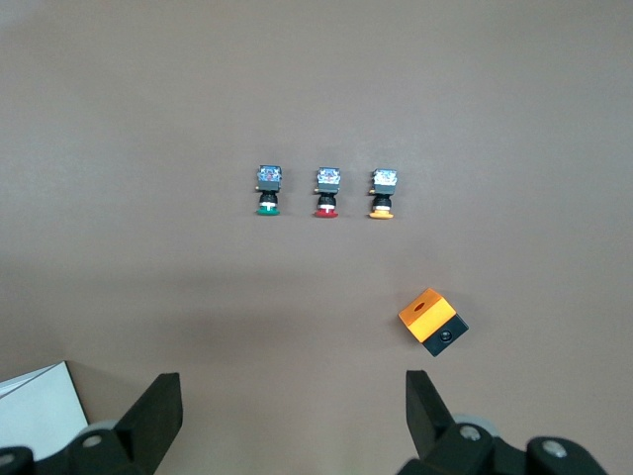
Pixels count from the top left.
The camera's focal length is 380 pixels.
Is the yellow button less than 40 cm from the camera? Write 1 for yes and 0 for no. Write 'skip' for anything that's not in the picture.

0

